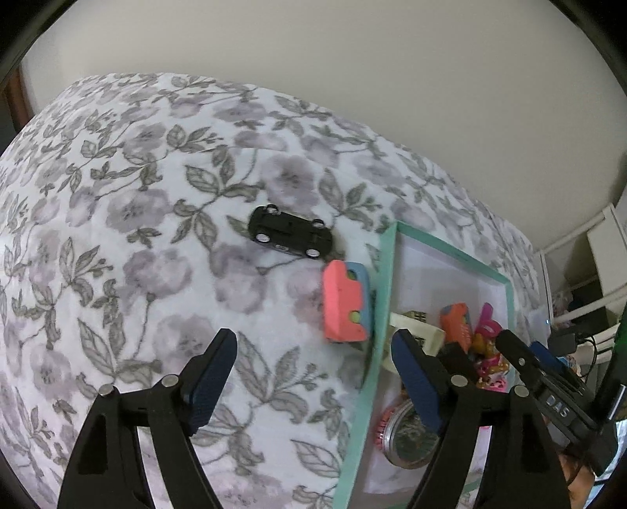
(1) which of the spot at <263, 147> and the spot at <118, 300> does the camera see from farther away
Solution: the spot at <263, 147>
(2) Find the depth of the spot at <379, 310>.
Solution: 20.2 cm
(3) What distance separates the spot at <147, 347> from the camera?
Solution: 15.2 cm
(4) Which is nearest the camera out of the spot at <460, 226> and the spot at <191, 199>?
Solution: the spot at <191, 199>
